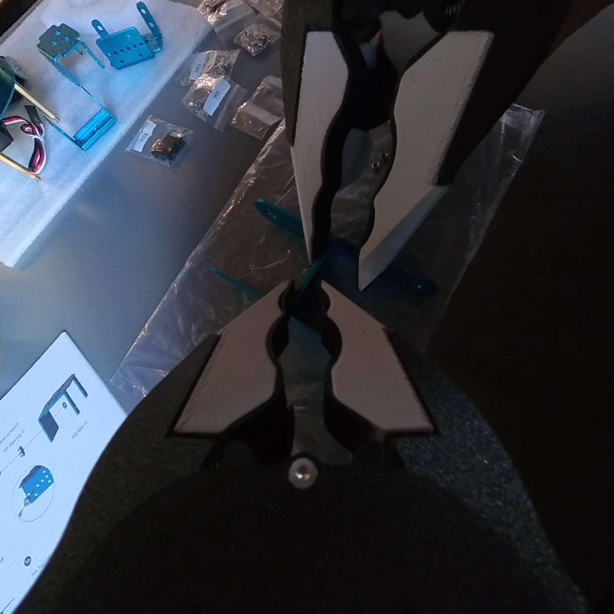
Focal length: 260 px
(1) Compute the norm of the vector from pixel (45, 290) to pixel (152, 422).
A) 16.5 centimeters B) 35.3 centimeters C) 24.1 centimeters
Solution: C) 24.1 centimeters
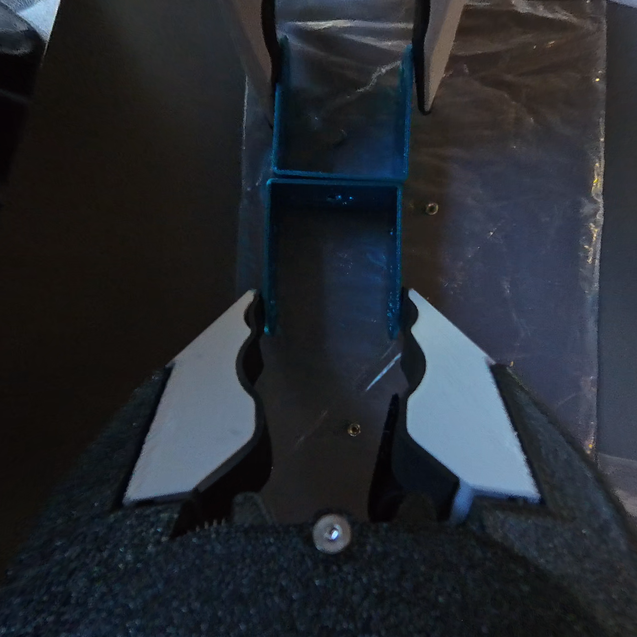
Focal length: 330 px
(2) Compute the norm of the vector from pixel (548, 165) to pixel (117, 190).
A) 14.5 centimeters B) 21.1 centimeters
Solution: B) 21.1 centimeters
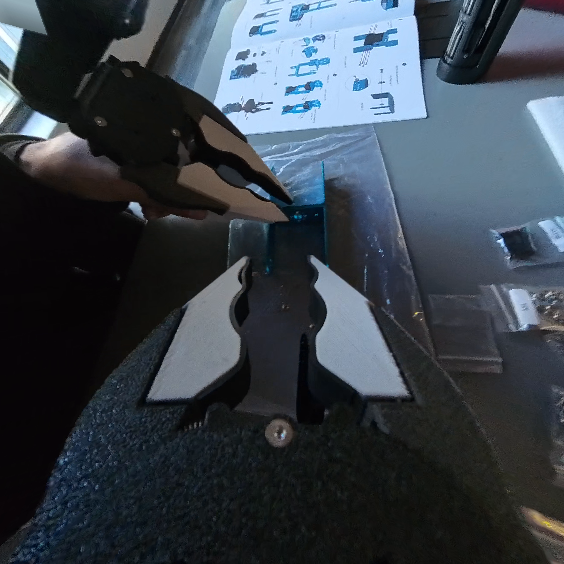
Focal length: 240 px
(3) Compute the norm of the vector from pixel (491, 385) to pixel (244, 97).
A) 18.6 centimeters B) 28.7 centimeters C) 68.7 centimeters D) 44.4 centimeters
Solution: D) 44.4 centimeters
